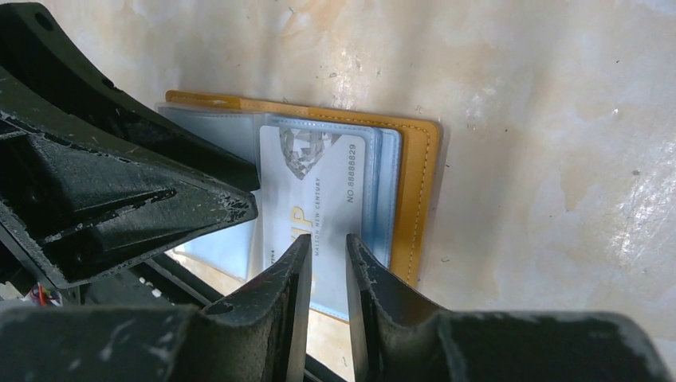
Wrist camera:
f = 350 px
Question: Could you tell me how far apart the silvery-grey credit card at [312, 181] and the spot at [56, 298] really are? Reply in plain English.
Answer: distance from the silvery-grey credit card at [312, 181] to the spot at [56, 298] is roughly 366 mm

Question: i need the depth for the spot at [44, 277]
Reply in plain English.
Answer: In camera coordinates, the spot at [44, 277] has a depth of 134 mm.

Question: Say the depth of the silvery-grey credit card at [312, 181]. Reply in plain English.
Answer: Along the camera's viewing axis, the silvery-grey credit card at [312, 181] is 154 mm out.

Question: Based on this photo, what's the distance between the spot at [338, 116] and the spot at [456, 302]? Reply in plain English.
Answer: The real-world distance between the spot at [338, 116] and the spot at [456, 302] is approximately 94 mm.

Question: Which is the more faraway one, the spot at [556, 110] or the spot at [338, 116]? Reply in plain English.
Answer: Of the pair the spot at [556, 110] and the spot at [338, 116], the one farther out is the spot at [338, 116].

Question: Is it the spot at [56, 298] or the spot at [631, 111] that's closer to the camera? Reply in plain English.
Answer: In the comparison between the spot at [56, 298] and the spot at [631, 111], the closer to the camera is the spot at [631, 111].

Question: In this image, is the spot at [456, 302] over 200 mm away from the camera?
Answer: No.

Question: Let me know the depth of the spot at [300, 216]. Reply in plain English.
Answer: The spot at [300, 216] sits 162 mm from the camera.

